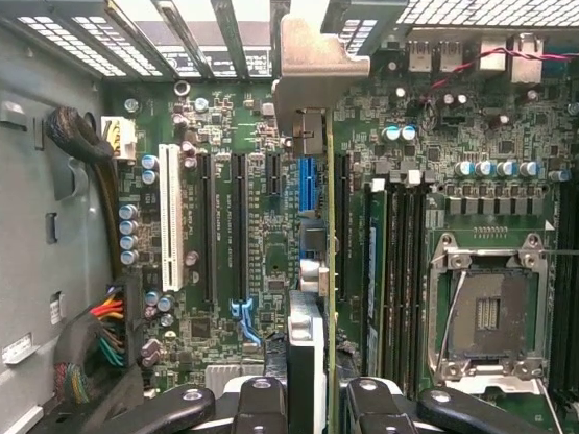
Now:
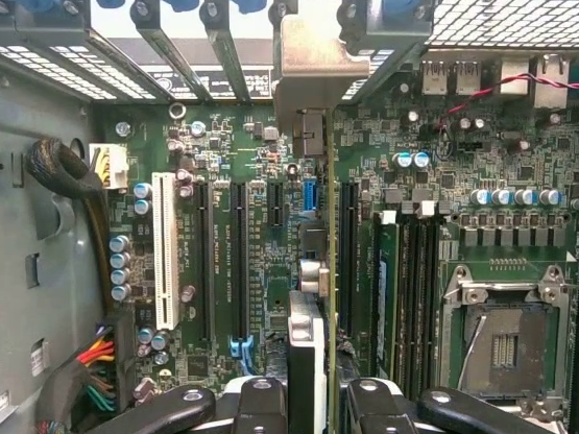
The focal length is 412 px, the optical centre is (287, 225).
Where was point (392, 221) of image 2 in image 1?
[381, 188]
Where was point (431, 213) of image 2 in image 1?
[417, 181]
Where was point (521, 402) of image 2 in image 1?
[503, 361]
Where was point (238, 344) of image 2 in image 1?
[238, 305]
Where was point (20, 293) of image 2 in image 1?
[40, 247]
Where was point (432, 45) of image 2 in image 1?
[416, 24]
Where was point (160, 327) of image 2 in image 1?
[165, 288]
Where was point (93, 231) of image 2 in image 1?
[104, 199]
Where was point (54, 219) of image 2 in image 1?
[70, 182]
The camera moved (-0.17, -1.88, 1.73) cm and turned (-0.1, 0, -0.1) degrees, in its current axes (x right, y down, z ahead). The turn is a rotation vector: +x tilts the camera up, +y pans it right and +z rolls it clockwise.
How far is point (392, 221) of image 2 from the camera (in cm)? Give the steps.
Match in image 1: (381, 188)
Lens distortion: small
Without the rotation = (381, 188) rotated by (0.1, 0, 0.1) degrees = (381, 187)
Disparity in y = 187 - 221 = -34 px
Pixels from centre = 187 - 225 = -38 px
Depth = (focal length × move down - pixels from centre × move ahead) / disparity = (412 × (-1.88) - (-38) × 1.73) / (-34) = (-774.56 - (-65.74)) / (-34) = -708.82 / (-34) = 20.8 cm
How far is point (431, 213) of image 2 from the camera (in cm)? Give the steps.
Match in image 1: (417, 181)
Lens distortion: small
Without the rotation = (417, 181) rotated by (0.1, 0, 0.1) degrees = (417, 180)
Disparity in y = 180 - 213 = -33 px
Pixels from centre = 180 - 225 = -45 px
Depth = (focal length × move down - pixels from centre × move ahead) / disparity = (412 × (-1.88) - (-45) × 1.73) / (-33) = (-774.56 - (-77.85)) / (-33) = -696.71 / (-33) = 21.1 cm
